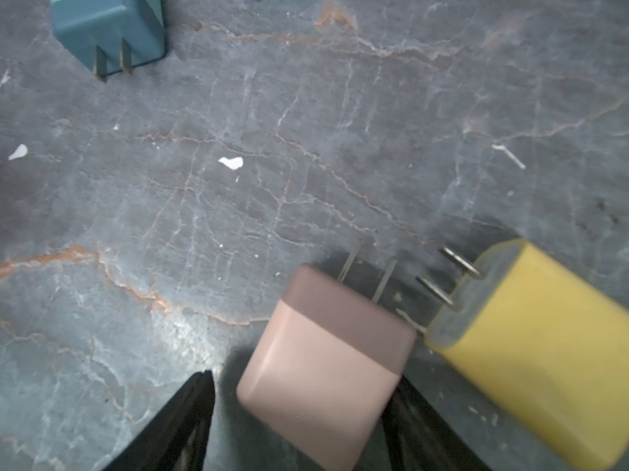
Along the gripper's pointing direction, the teal plug @ (110, 33) lies ahead of the fingertips by 8.1 cm.
The teal plug @ (110, 33) is positioned to the gripper's left.
Centering the tool tip on the pink plug @ (326, 367) calls for a sideways translation of 0.8 cm to the right.
The left/right displacement of the yellow plug @ (551, 367) relative to the tool tip is 6.7 cm to the right.
In my own camera frame, to point at the pink plug @ (326, 367) I have to go up.
